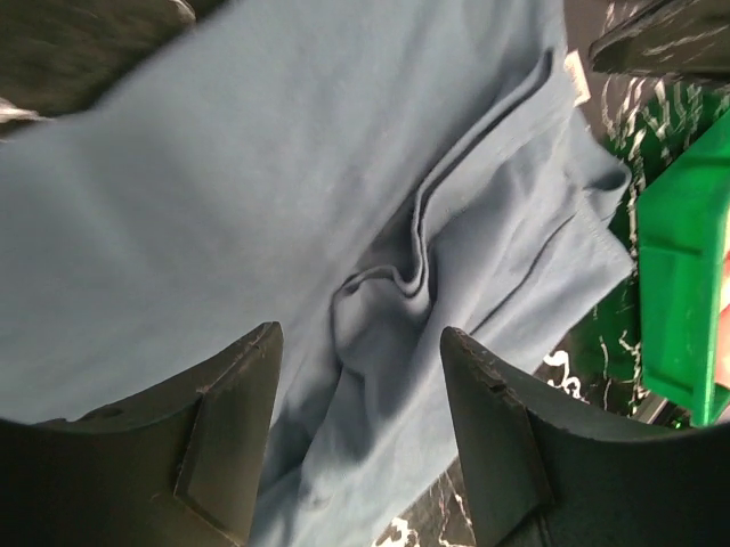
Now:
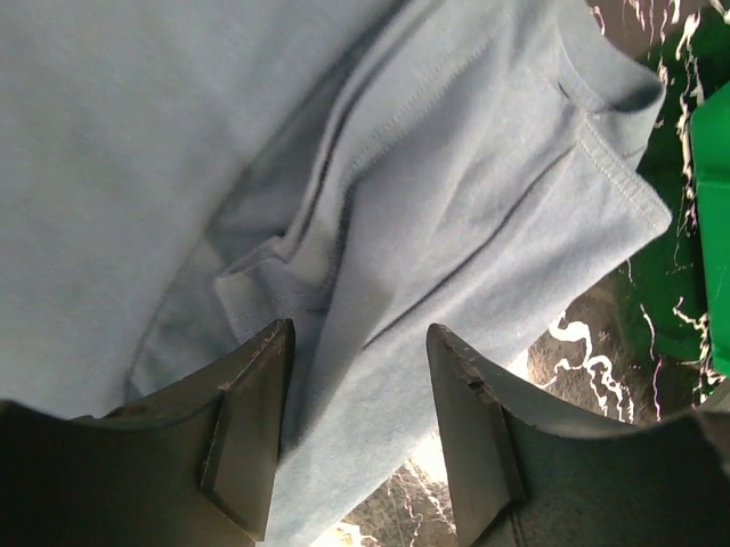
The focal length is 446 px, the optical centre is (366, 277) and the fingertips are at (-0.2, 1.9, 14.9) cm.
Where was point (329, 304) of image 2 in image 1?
[421, 332]
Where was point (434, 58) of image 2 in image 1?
[489, 156]
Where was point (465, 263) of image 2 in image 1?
[505, 301]
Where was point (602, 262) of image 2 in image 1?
[591, 298]
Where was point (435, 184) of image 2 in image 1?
[492, 239]
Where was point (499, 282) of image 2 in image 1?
[523, 315]
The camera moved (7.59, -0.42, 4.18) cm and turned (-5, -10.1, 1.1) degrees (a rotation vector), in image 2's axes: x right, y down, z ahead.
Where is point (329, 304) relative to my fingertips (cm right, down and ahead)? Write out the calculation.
Same point in image 1: (421, 332)
Lens distortion: small
Without the rotation = (421, 332) rotated by (5, 10.1, -1.1) degrees = (504, 292)
Disparity in x = 504 − 329 = 175 px
Pixels from centre = 504 − 366 = 138 px
Depth = (focal length × move right − pixels from centre × move ahead) / disparity = (446 × 7.59 − 138 × 4.18) / 175 = (3385.14 − 576.84) / 175 = 2808.3 / 175 = 16.0 cm
Right of the camera = (x − centre x) × depth / focal length = (329 − 366) × 16.0 / 446 = -1.3 cm
Down from the camera = (y − centre y) × depth / focal length = (304 − 277) × 16.0 / 446 = 1.0 cm
Offset = (right, down, depth) − fingertips = (-1.3, 1.0, 16.0) − (-0.2, 1.9, 14.9) = (-1.1, -0.9, 1.1) cm
Between the fingers? maybe
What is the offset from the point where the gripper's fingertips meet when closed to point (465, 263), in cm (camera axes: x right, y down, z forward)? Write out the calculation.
Same point in image 1: (505, 301)
Lens distortion: small
Without the rotation = (505, 301) rotated by (5, 10.1, -1.1) degrees = (597, 259)
Disparity in x = 597 − 465 = 132 px
Pixels from centre = 597 − 366 = 231 px
Depth = (focal length × move right − pixels from centre × move ahead) / disparity = (446 × 7.59 − 231 × 4.18) / 132 = (3385.14 − 965.58) / 132 = 2419.56 / 132 = 18.3 cm
Right of the camera = (x − centre x) × depth / focal length = (465 − 366) × 18.3 / 446 = 4.1 cm
Down from the camera = (y − centre y) × depth / focal length = (263 − 277) × 18.3 / 446 = -0.6 cm
Offset = (right, down, depth) − fingertips = (4.1, -0.6, 18.3) − (-0.2, 1.9, 14.9) = (4.3, -2.5, 3.4) cm
Between the fingers? no
